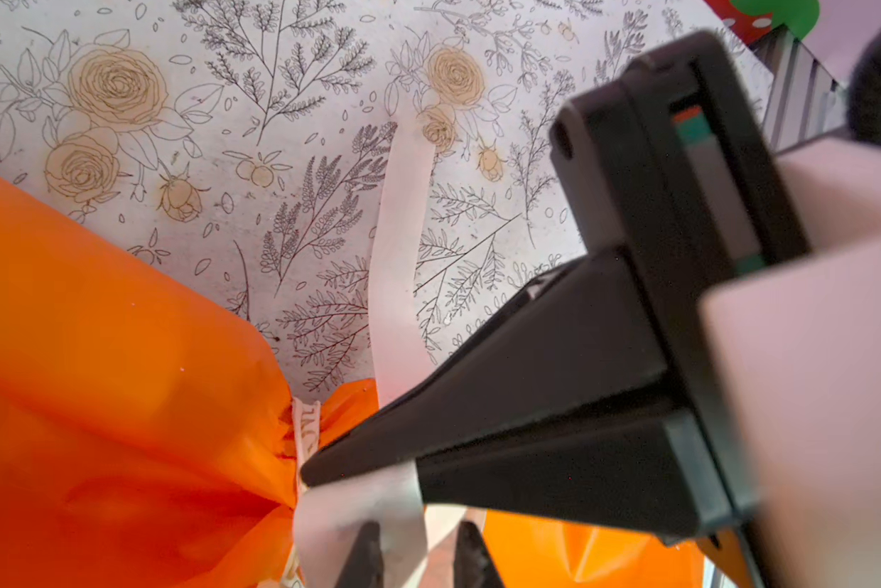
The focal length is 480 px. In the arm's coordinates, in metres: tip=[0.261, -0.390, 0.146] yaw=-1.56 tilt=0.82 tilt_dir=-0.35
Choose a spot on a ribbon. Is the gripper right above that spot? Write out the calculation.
Ribbon: pixel (393, 239)
Where the gripper would land: (413, 547)
Offset right in the picture ≈ 0.038 m (measured parallel to the ground, though from here the point appears left of the landing spot)
Offset up in the picture ≈ 0.112 m
Picture right, in the arm's axes = (cos(yaw), sin(yaw)) = (cos(-1.56), sin(-1.56)) = (0.011, -1.000)
Picture up, in the arm's axes = (-sin(yaw), cos(yaw)) = (1.000, 0.011)
Move = offset right × picture right + offset up × picture up = 0.038 × (0.011, -1.000) + 0.112 × (1.000, 0.011) = (0.112, -0.037) m
Target = tip + move = (0.261, -0.390) + (0.112, -0.037) = (0.373, -0.427) m
Length of the move = √(0.112² + (-0.037)²) = 0.118 m
Lined up (within 0.02 m)? 0.118 ≥ 0.02, so no
